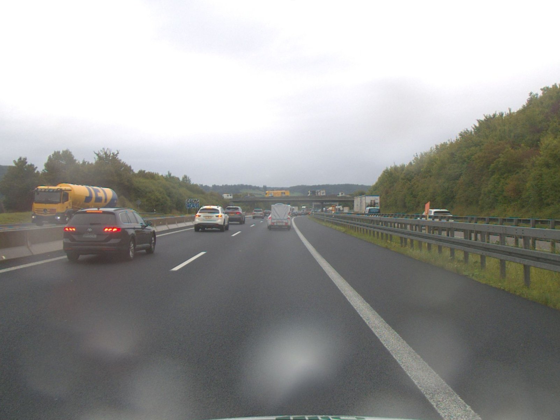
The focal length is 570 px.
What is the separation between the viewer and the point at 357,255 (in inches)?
748

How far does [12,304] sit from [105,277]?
342 cm

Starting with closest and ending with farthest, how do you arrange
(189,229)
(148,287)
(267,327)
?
(267,327)
(148,287)
(189,229)

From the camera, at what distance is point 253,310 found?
28.5 feet

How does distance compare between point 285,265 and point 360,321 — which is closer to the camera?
point 360,321

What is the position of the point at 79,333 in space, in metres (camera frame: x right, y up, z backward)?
(-2.46, -1.45, -7.00)

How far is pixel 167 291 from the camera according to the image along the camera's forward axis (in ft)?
34.7

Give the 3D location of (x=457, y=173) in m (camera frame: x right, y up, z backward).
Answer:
(23.21, 4.49, -73.46)

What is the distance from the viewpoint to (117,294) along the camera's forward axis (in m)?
10.3

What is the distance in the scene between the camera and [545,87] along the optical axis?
67.9m

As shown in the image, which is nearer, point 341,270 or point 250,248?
point 341,270

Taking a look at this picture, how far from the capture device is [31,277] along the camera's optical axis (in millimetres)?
12686

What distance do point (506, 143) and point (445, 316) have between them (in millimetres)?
57828

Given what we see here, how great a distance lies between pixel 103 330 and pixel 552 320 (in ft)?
20.4

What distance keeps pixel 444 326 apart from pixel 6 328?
573cm

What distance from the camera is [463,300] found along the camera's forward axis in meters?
9.74

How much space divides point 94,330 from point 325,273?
7.16m

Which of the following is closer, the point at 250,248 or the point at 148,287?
the point at 148,287

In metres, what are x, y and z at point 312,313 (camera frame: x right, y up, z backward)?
(0.47, -1.46, -8.33)

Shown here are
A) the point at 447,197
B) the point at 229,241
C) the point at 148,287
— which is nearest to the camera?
the point at 148,287

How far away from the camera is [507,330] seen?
732cm

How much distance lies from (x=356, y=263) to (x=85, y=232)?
750 centimetres

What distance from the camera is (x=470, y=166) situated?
6503cm
